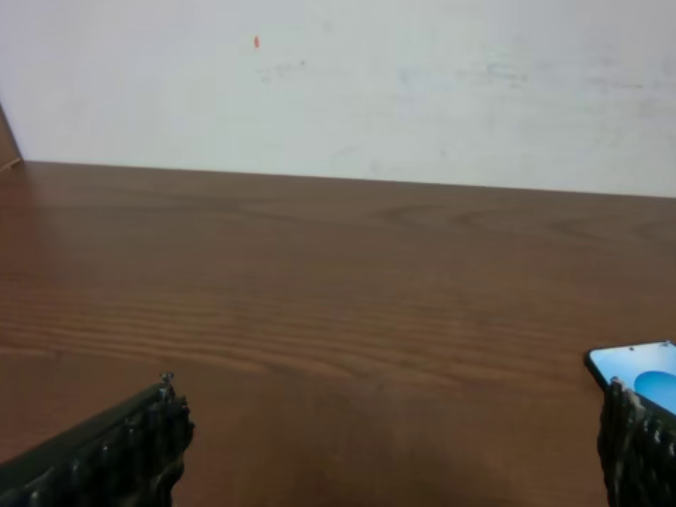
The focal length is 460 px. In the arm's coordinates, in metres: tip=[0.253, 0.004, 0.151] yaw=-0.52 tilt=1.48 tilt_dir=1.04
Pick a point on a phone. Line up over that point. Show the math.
Phone: pixel (654, 366)
Where the gripper would land: below the picture
Gap right in the picture: about 0.187 m
Gap up in the picture: about 0.170 m
Picture right, in the arm's axes = (cos(yaw), sin(yaw)) = (cos(-0.52), sin(-0.52)) = (0.868, -0.497)
Picture up, in the arm's axes = (-sin(yaw), cos(yaw)) = (0.497, 0.868)
Move = gap right * picture right + gap up * picture up = 0.187 * (0.868, -0.497) + 0.170 * (0.497, 0.868) = (0.247, 0.055) m
Target = tip + move = (0.253, 0.004) + (0.247, 0.055) = (0.500, 0.059) m
Distance to move = sqrt(0.247^2 + 0.055^2) = 0.253 m
Lined up already (within 0.02 m)? 0.253 >= 0.02, so no
